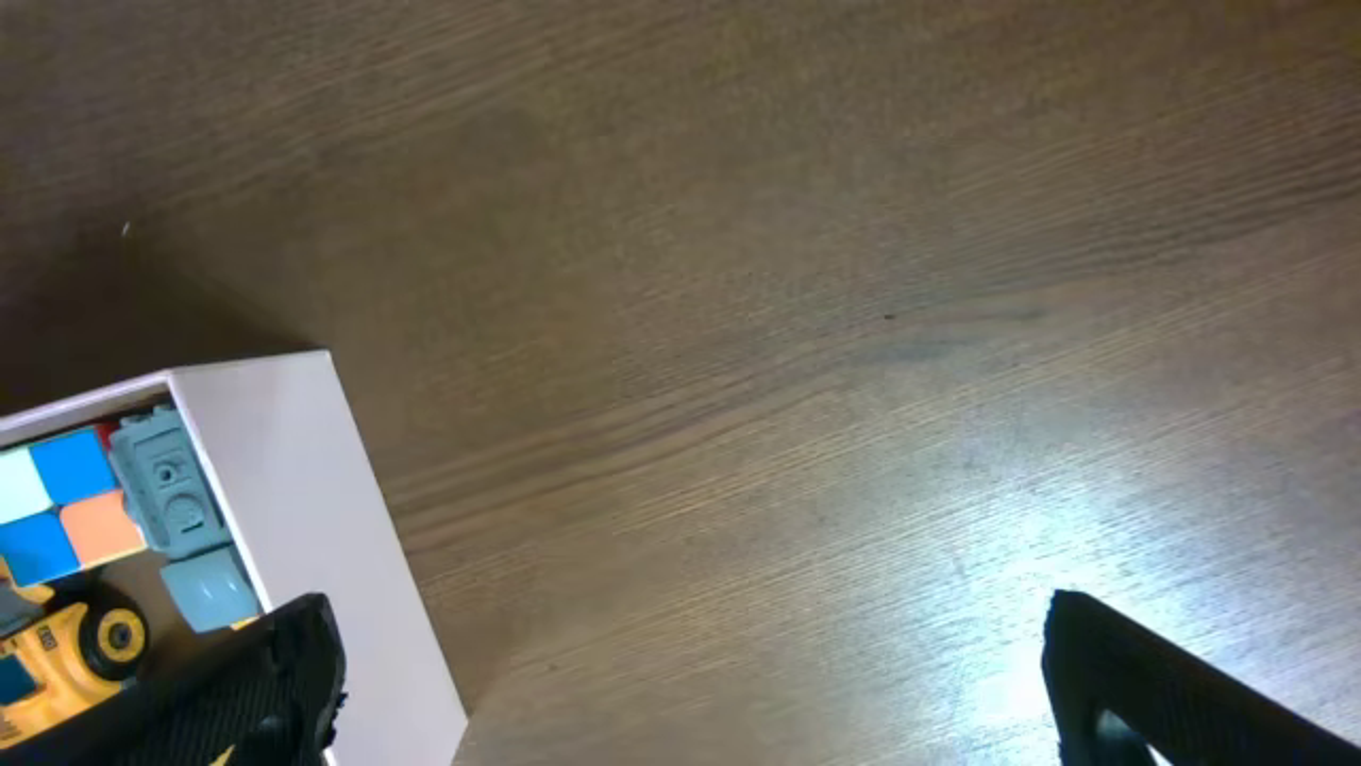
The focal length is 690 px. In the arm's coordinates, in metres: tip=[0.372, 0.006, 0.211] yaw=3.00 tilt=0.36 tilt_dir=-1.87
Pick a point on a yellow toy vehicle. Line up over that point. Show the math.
Yellow toy vehicle: pixel (73, 645)
Going straight down, the gripper lands at: (649, 420)
Offset right in the picture ~ -0.230 m
Offset up in the picture ~ -0.085 m
Picture right, in the arm's axes = (cos(yaw), sin(yaw)) = (cos(3.00), sin(3.00)) = (-0.990, 0.141)
Picture up, in the arm's axes = (-sin(yaw), cos(yaw)) = (-0.141, -0.990)
Move = offset right * picture right + offset up * picture up = -0.230 * (-0.990, 0.141) + (-0.085) * (-0.141, -0.990) = (0.240, 0.052) m
Target = tip + move = (0.372, 0.006) + (0.240, 0.052) = (0.612, 0.058) m
Length of the move = sqrt(0.240**2 + 0.052**2) = 0.246 m
Lined up before moving (within 0.02 m)? 0.246 >= 0.02, so no
